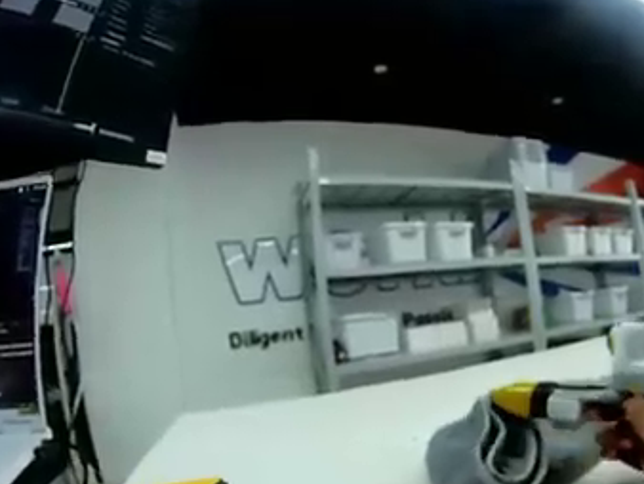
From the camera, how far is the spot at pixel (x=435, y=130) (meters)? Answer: 3.555 meters
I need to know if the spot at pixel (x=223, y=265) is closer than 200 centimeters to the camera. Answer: nope
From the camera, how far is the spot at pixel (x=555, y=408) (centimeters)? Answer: 28.6 centimeters
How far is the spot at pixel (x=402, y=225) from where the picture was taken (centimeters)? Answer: 243.1 centimeters
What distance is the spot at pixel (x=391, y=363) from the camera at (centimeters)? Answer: 244.4 centimeters
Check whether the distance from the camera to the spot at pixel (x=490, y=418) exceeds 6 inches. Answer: yep
